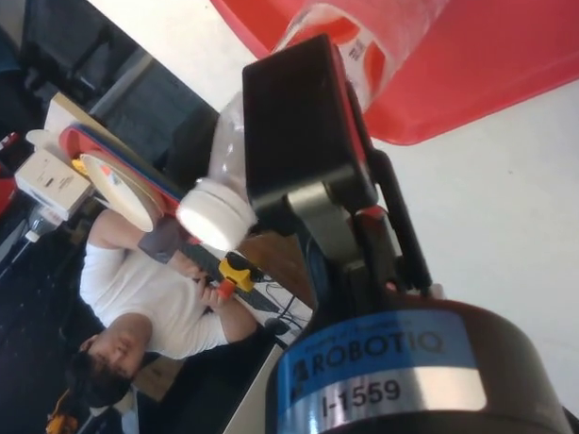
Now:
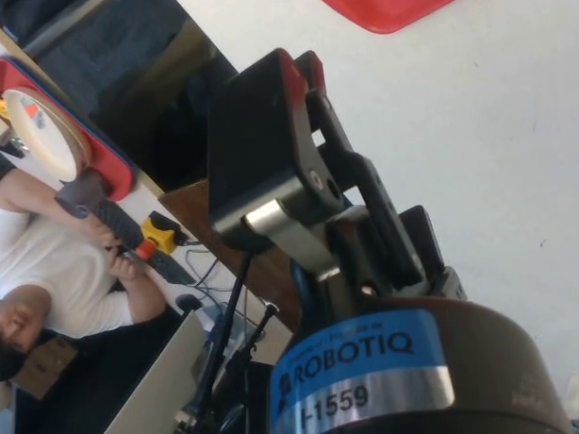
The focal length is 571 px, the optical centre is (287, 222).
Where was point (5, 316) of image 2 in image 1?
[110, 343]
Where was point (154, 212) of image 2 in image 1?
[230, 253]
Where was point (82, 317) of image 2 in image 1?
[181, 340]
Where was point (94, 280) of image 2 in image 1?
[188, 305]
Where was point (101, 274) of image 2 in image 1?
[194, 299]
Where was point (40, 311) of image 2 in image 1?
[141, 338]
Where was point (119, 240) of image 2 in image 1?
[204, 272]
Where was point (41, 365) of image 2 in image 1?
[157, 370]
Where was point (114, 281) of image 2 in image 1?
[206, 307]
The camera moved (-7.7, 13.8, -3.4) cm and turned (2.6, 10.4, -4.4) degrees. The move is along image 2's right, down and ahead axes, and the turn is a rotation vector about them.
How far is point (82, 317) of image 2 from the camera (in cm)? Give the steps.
In image 1: (181, 340)
Lens distortion: small
Without the rotation = (181, 340) rotated by (-2.6, -10.4, 4.4) degrees = (56, 361)
Parallax in y = 361 - 317 = 44 px
Pixels from centre = 361 - 222 = 139 px
Depth = (focal length × move down - pixels from centre × move ahead) / parallax = (571 × 13.8 - 139 × (-3.4)) / 44 = (7879.8 - (-472.6)) / 44 = 8352.4 / 44 = 189.8 cm
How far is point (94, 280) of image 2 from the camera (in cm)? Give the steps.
In image 1: (188, 305)
Lens distortion: small
Without the rotation = (188, 305) rotated by (-2.6, -10.4, 4.4) degrees = (68, 324)
Parallax in y = 324 - 280 = 44 px
Pixels from centre = 324 - 222 = 102 px
Depth = (focal length × move down - pixels from centre × move ahead) / parallax = (571 × 13.8 - 102 × (-3.4)) / 44 = (7879.8 - (-346.8)) / 44 = 8226.6 / 44 = 187.0 cm
